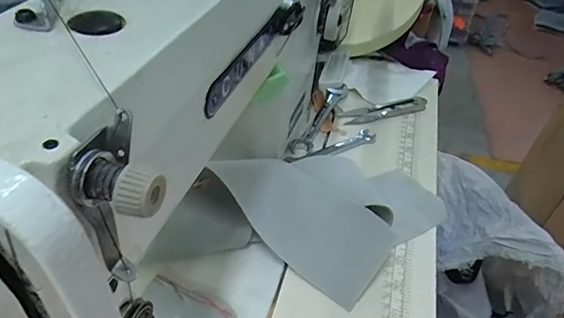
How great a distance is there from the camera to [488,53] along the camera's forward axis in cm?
167.2

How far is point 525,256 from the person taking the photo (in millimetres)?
715

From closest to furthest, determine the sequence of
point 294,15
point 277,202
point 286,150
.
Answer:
point 294,15, point 277,202, point 286,150

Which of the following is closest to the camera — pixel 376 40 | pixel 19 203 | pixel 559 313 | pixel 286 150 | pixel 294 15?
pixel 19 203

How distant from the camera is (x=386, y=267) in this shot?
0.355 metres

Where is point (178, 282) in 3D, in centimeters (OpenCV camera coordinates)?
(-8.0, 9.5, 32.6)

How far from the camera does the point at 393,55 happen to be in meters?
0.583

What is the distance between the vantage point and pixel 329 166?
39.5 centimetres

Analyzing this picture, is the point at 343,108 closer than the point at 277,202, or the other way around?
the point at 277,202

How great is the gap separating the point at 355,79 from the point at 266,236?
0.267 metres

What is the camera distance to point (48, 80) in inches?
5.57

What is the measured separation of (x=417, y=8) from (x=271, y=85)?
342 millimetres

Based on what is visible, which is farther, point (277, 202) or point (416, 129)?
point (416, 129)

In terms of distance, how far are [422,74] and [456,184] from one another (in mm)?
495

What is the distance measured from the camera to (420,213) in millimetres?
395

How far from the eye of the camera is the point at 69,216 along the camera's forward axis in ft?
0.272

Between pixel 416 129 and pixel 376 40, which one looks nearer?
pixel 416 129

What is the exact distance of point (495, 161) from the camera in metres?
1.404

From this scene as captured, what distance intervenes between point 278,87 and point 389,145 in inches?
7.56

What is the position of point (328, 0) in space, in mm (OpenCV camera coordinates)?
(43, -145, 390)

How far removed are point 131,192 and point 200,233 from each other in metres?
0.237

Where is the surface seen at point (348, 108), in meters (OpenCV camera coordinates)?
(0.081, -0.060, 0.512)

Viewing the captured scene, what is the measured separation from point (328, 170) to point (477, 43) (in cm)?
157.7
